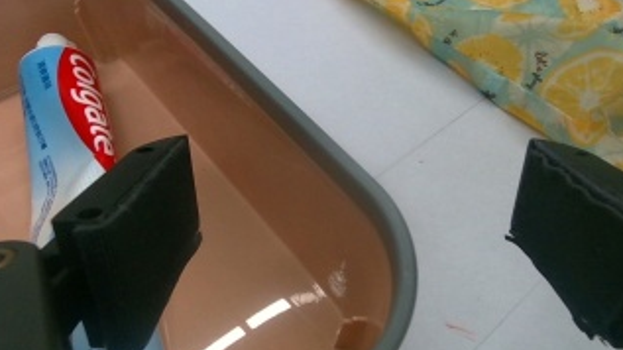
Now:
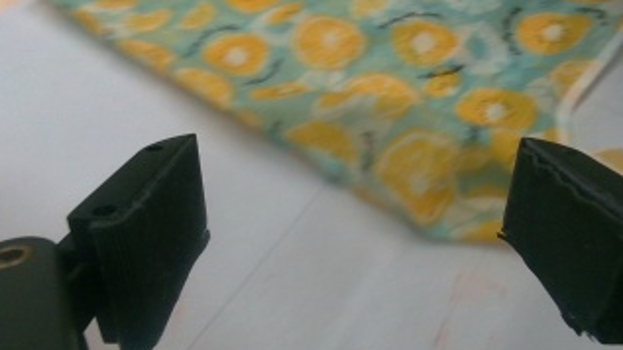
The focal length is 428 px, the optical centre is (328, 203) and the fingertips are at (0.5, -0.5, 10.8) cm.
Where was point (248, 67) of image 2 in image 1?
out of view
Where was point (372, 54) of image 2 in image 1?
[537, 2]
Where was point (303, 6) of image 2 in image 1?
out of view
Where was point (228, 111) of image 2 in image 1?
[404, 19]
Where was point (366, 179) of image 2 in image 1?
[526, 97]
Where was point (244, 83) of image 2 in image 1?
[417, 3]
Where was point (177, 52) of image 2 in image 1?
out of view
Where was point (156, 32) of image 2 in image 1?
out of view
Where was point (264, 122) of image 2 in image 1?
[438, 32]
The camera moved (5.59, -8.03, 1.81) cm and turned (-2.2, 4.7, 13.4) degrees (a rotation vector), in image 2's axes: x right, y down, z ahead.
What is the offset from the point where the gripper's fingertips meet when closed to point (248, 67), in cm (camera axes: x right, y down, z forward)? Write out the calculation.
In image 1: out of view, so can't triangulate
Estimated depth ~ 27.5 cm
Right of the camera = (x - centre x) * depth / focal length = (248 - 328) * 27.5 / 428 = -5.1 cm
Down from the camera = (y - centre y) * depth / focal length = (67 - 203) * 27.5 / 428 = -8.7 cm
From the fingertips = (right, down, depth) - fingertips = (-5.1, -8.7, 27.5) - (0.5, -0.5, 10.8) = (-5.6, -8.2, 16.7) cm
Between the fingers? no
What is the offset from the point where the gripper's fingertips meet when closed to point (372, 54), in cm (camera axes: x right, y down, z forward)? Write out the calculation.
In image 1: (537, 2)
Lens distortion: small
Corrected for the turn = (537, 2) rotated by (2.2, -4.7, -13.4) degrees = (446, -50)
Parallax in y = -50 - 54 = -104 px
Pixels from centre = -50 - 203 = -253 px
Depth = (focal length * move down - pixels from centre * move ahead) / parallax = (428 * (-8.03) - (-253) * 1.81) / (-104) = (-3436.84 - (-457.93)) / (-104) = -2978.91 / (-104) = 28.6 cm
Right of the camera = (x - centre x) * depth / focal length = (372 - 328) * 28.6 / 428 = 2.9 cm
Down from the camera = (y - centre y) * depth / focal length = (54 - 203) * 28.6 / 428 = -10.0 cm
From the fingertips = (right, down, depth) - fingertips = (2.9, -10.0, 28.6) - (0.5, -0.5, 10.8) = (2.4, -9.5, 17.8) cm
Between the fingers? no
